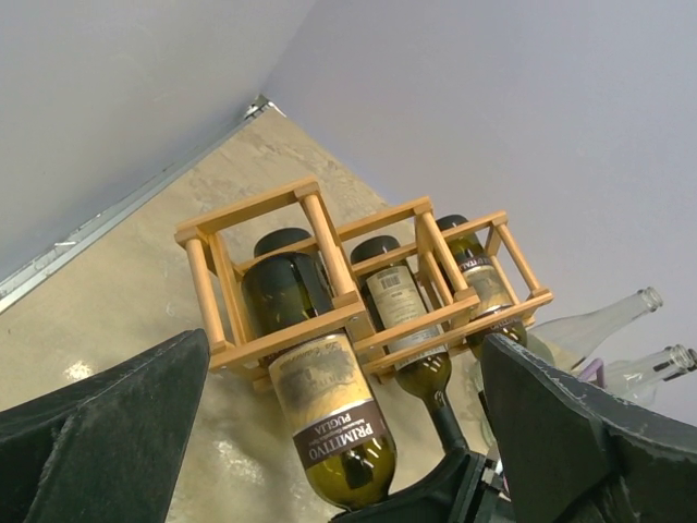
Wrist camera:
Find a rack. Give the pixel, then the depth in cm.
[248, 210], 40 cm
